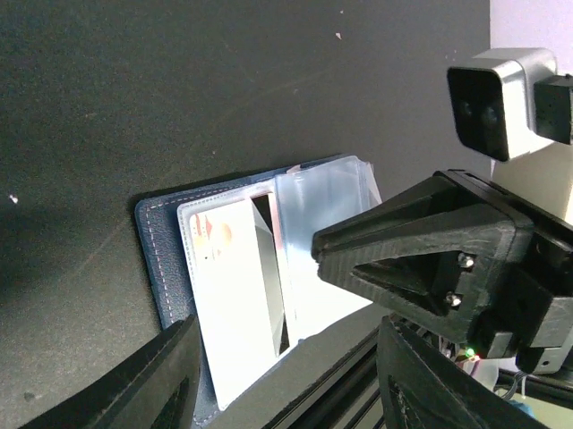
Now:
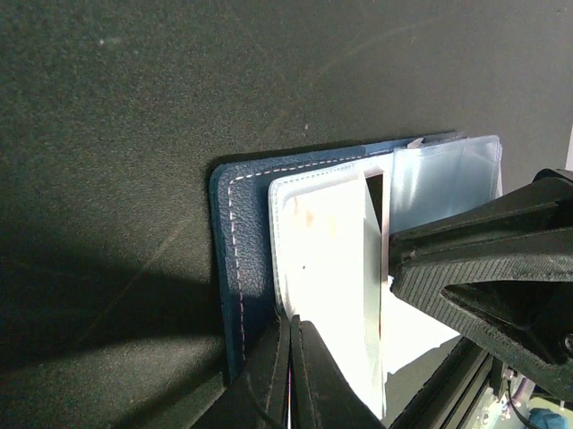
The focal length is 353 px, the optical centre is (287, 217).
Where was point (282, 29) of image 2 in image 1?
[181, 99]
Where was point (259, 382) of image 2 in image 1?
on the gripper
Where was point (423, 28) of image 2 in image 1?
[306, 81]
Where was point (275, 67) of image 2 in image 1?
[178, 124]
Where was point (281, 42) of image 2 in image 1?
[181, 107]
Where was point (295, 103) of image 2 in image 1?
[196, 146]
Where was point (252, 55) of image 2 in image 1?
[159, 119]
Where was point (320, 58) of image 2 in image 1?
[215, 114]
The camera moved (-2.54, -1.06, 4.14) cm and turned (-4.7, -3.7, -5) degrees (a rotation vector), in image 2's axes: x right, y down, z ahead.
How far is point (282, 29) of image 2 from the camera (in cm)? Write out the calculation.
In image 1: (181, 99)
Lens distortion: small
Corrected for the turn = (181, 99) rotated by (4.7, 3.7, 5) degrees = (214, 60)
Disparity in x = 214 - 282 = -68 px
Pixels from centre = 214 - 287 = -73 px
Depth = (focal length · move right - pixels from centre · move ahead) / disparity = (353 · (-2.54) - (-73) · 4.14) / (-68) = (-896.62 - (-302.22)) / (-68) = -594.4 / (-68) = 8.7 cm
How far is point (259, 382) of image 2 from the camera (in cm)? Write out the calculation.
In image 1: it moves with the camera, so can't triangulate
Depth by eye ≈ 6.0 cm
